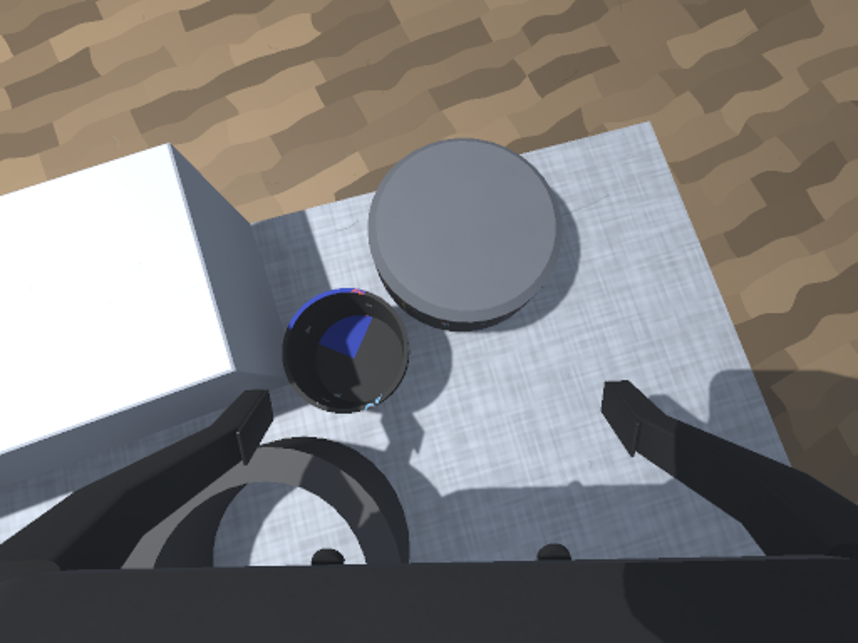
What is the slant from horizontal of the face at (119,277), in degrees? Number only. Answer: 0
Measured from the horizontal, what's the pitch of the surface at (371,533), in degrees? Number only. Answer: 0
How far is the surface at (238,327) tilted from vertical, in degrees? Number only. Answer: 0
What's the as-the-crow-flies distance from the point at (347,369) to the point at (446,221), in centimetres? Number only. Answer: 8.3
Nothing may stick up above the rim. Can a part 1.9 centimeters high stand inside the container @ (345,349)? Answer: Yes
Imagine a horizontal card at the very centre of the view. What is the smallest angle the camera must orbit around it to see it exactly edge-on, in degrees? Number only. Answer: 80
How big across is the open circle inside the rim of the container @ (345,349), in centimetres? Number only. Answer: 4.6
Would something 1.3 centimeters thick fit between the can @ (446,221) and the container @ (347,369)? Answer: No
